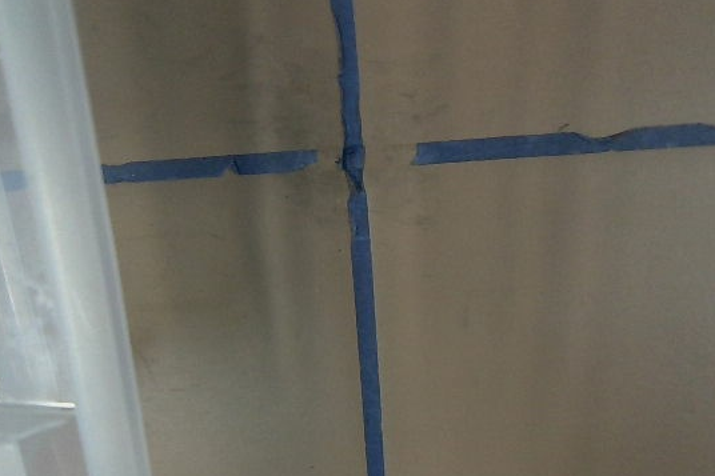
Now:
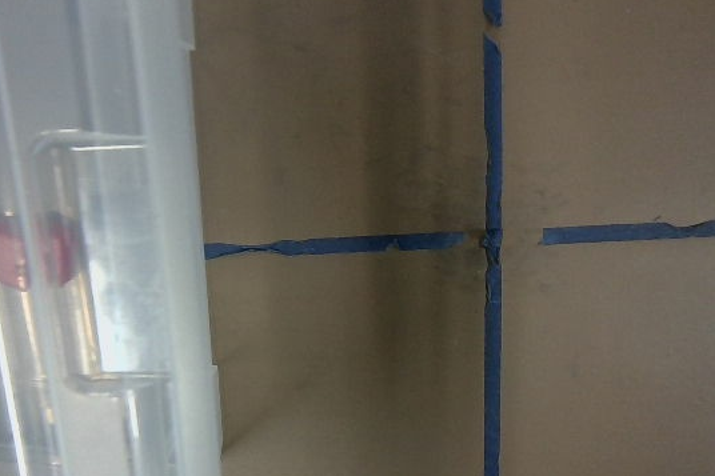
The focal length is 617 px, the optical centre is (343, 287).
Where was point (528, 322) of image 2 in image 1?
[405, 262]
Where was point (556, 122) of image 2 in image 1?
out of view
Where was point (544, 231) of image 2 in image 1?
[418, 147]
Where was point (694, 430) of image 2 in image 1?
[615, 392]
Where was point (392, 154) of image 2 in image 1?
[217, 49]
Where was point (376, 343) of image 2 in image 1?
[224, 289]
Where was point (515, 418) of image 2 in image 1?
[396, 377]
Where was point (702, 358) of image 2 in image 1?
[625, 306]
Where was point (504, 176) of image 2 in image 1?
[362, 75]
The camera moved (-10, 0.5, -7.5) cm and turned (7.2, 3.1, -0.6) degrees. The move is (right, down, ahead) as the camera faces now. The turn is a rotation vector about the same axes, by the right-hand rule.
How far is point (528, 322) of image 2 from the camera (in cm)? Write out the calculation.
Same point in image 1: (405, 262)
Lens distortion: small
With the camera's turn undone = (405, 262) rotated by (-7.2, -3.1, 0.6) degrees = (371, 340)
Disparity in x = 371 - 528 = -157 px
Pixels from centre = 371 - 343 = 28 px
Depth = (focal length * move right - pixels from centre * move ahead) / disparity = (617 * (-10) - 28 * (-7.5)) / (-157) = (-6170 - (-210)) / (-157) = -5960 / (-157) = 38.0 cm
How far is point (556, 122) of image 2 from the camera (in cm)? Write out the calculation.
Same point in image 1: out of view, so can't triangulate
Estimated depth ~ 35.2 cm
